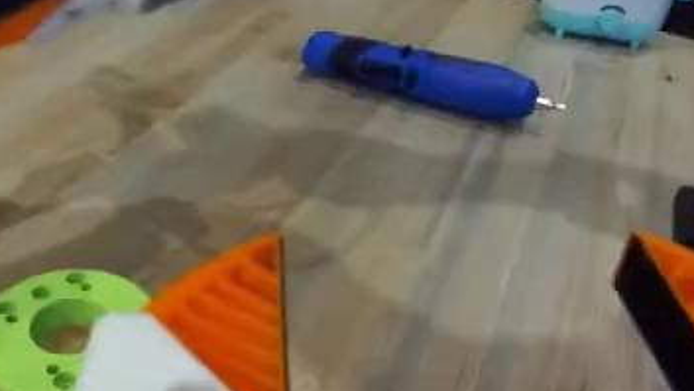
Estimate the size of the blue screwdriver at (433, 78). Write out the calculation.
True size ≈ 24.3 cm
Edge pixels: (303, 50), (562, 107)
Apparent size = √((562 − 303)² + (107 − 50)²) = 265 px
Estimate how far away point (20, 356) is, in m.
0.33
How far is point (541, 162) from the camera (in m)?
0.57
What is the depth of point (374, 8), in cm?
80.4
